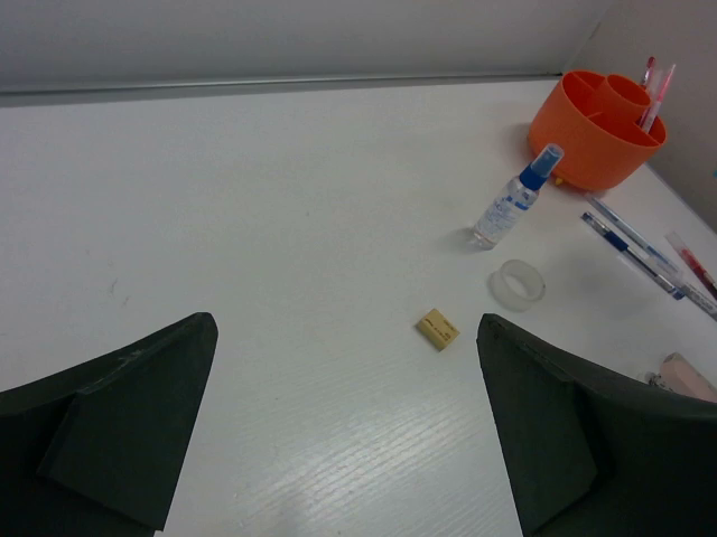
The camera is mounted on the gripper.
Check: the tan block eraser lies to the left of the end effector? Return a boolean.
false

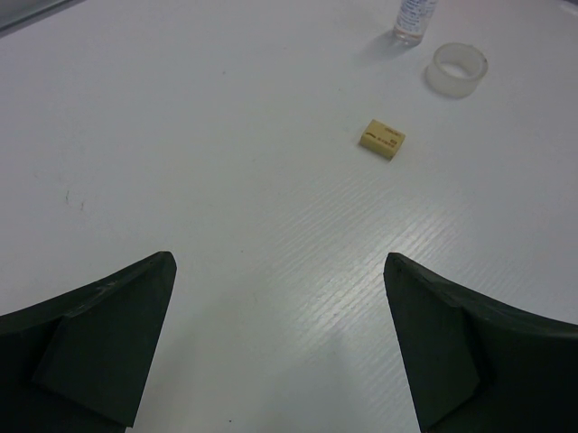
Check: the small bottle lies to the left of the end effector? Return a boolean.
false

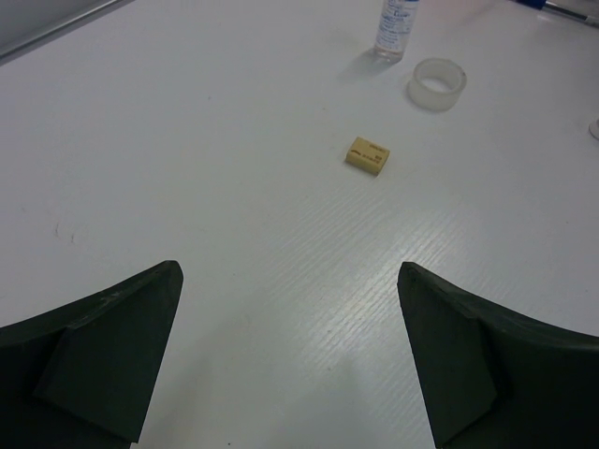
Check: the tan block eraser lies to the left of the end effector? Return a boolean.
false

